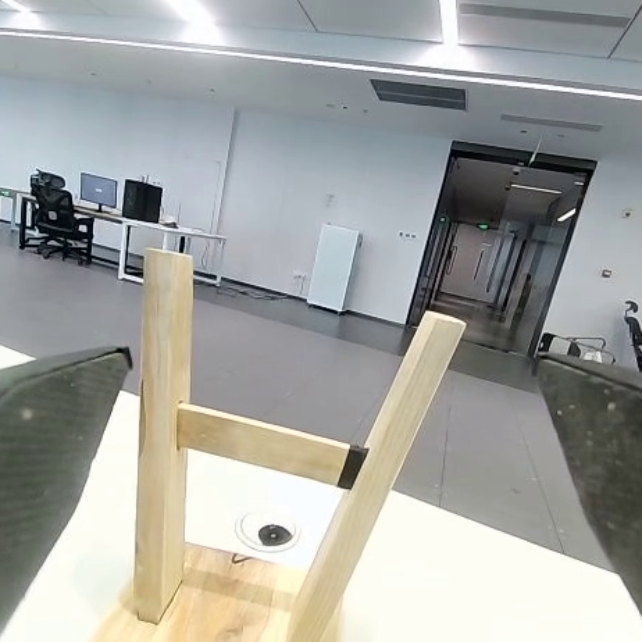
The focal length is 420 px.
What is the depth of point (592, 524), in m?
0.075
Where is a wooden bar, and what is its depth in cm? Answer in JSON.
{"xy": [206, 430], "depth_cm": 25.6}
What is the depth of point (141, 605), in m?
0.245
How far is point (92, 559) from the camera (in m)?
0.296
